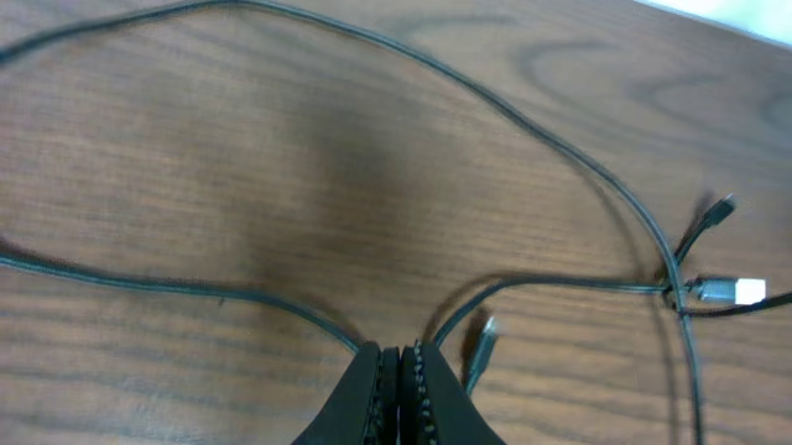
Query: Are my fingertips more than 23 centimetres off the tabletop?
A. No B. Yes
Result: A. No
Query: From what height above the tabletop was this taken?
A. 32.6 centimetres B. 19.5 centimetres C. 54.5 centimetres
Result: B. 19.5 centimetres
